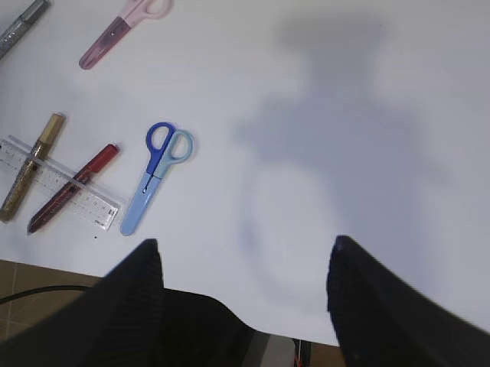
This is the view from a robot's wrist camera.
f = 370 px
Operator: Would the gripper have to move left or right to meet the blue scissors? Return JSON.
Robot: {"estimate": "left"}
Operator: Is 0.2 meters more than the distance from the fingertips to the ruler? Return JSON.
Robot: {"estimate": false}
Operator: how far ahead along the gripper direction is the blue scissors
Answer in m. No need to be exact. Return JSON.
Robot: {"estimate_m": 0.25}
